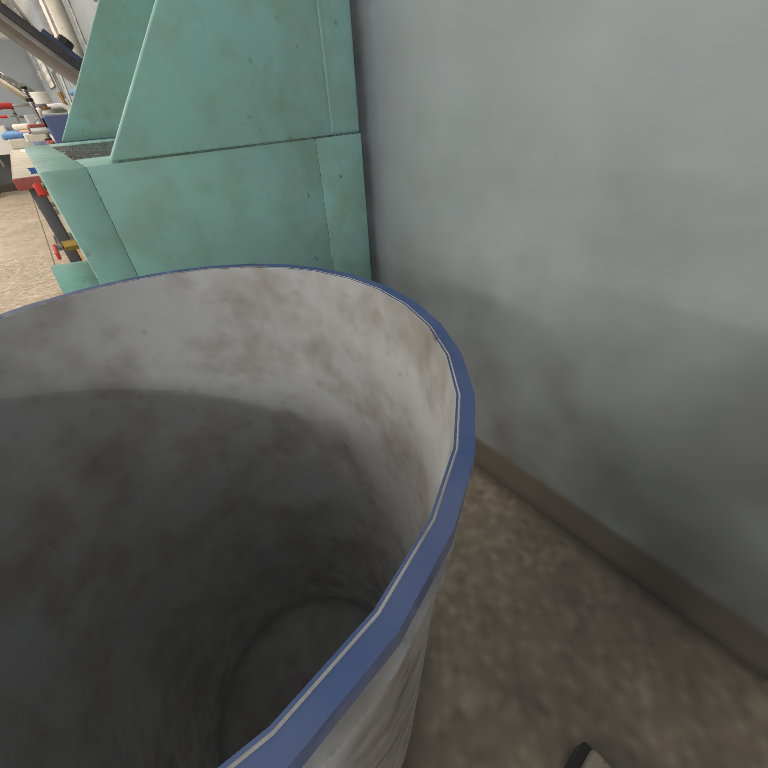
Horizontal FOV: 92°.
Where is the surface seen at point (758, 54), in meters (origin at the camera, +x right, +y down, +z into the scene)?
(0.411, -0.362, 0.404)

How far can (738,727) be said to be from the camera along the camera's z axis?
0.66m

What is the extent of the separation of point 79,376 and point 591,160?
0.75m

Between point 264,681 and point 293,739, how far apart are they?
841mm

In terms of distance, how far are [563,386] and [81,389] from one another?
0.81m

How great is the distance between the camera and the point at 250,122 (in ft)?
2.26

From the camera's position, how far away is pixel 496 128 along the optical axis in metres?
0.66

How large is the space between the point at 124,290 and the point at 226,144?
0.45 m

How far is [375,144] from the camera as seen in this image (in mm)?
897

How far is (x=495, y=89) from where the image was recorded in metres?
0.63

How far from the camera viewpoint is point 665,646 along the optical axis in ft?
2.49

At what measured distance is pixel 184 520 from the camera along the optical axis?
569 mm

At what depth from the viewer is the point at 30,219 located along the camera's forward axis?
4278 millimetres

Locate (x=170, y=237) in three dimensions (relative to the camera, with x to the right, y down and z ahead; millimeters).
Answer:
(-400, -275, 690)

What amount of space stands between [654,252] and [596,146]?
182 millimetres

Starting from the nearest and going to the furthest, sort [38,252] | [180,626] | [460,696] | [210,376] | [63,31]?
[210,376] < [180,626] < [460,696] < [63,31] < [38,252]

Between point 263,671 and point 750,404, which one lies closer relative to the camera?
point 750,404

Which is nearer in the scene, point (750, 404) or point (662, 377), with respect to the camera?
point (750, 404)

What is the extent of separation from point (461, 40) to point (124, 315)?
70.8cm

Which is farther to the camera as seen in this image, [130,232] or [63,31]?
[63,31]

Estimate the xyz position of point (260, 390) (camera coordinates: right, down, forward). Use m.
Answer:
(-0.172, 0.009, 0.512)

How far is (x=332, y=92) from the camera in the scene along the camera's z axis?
75.8 cm

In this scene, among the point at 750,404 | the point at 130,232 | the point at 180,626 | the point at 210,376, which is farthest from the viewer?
the point at 130,232
